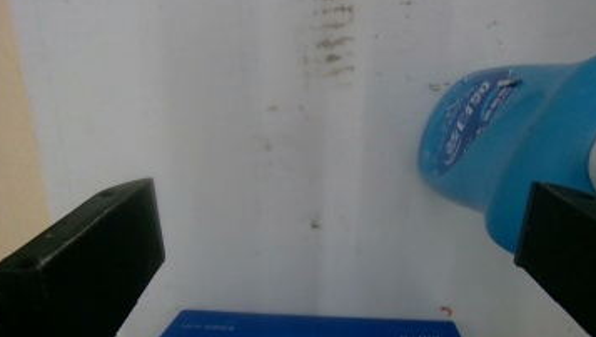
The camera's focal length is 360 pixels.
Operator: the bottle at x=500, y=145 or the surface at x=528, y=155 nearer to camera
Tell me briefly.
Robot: The surface at x=528, y=155 sits closer.
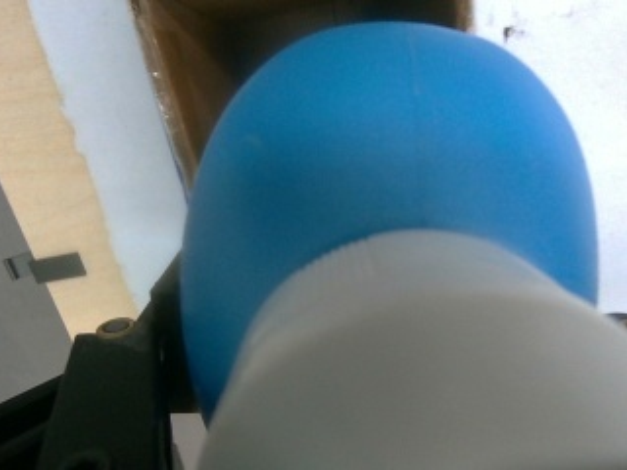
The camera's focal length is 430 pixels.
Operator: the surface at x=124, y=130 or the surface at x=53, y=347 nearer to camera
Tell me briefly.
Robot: The surface at x=124, y=130 sits closer.
